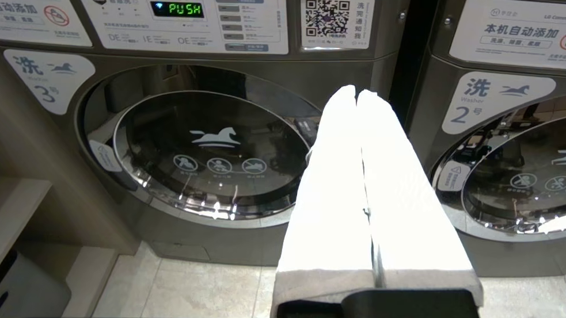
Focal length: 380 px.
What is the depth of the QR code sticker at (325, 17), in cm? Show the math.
True size ≈ 6.1 cm
Endpoints: (305, 17), (349, 18)
Apparent size = √((349 - 305)² + (18 - 17)²) = 44 px
Distance from the camera = focal length · true size / apparent size = 380 · 6.1 / 44 = 52.7 cm
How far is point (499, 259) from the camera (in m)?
1.080
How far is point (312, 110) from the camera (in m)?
0.674
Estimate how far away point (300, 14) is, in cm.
52.2
